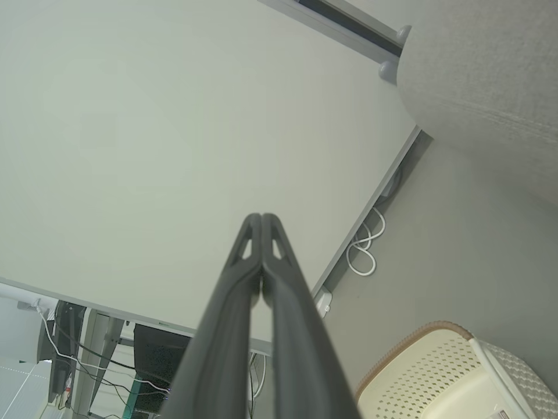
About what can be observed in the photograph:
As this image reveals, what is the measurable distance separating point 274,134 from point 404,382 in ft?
1.908

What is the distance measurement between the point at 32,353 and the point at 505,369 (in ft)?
4.479

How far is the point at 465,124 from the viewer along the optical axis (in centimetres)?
27.9

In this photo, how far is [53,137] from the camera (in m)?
0.644

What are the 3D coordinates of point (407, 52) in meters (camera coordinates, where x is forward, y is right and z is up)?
(0.377, 0.169, 0.208)

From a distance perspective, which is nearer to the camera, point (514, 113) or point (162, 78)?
point (514, 113)

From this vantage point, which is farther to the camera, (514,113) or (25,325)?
(25,325)

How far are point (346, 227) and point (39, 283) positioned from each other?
3.143 ft

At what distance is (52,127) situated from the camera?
2.076ft

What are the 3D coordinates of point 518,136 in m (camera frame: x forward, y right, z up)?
(0.217, 0.181, 0.055)

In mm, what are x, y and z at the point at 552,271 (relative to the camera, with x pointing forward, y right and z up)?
(444, 423, -96)

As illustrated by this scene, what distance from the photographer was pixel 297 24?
60.4 cm

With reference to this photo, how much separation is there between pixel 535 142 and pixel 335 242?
69.3 centimetres

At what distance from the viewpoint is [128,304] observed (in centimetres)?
90.3

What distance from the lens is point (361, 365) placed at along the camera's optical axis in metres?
0.756

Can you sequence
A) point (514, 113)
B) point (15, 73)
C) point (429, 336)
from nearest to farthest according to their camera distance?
point (514, 113) < point (429, 336) < point (15, 73)

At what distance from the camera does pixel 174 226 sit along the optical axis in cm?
79.1

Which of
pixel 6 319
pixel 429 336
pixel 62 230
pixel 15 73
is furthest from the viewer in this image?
pixel 6 319

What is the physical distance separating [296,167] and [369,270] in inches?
14.84

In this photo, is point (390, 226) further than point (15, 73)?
Yes

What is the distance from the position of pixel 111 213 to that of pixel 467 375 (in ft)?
2.833

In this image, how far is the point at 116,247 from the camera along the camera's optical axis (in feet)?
2.630

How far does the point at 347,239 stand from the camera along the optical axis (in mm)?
873
